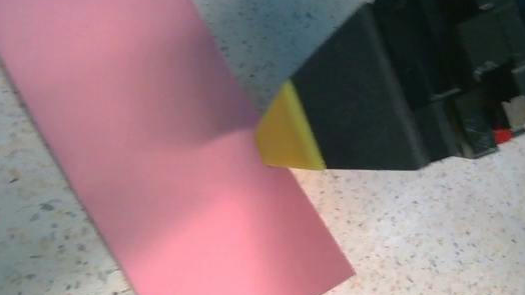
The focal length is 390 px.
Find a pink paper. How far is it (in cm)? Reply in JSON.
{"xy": [141, 112], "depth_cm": 18.6}
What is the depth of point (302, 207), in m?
0.222
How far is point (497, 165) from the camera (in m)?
0.331
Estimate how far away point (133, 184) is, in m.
0.178
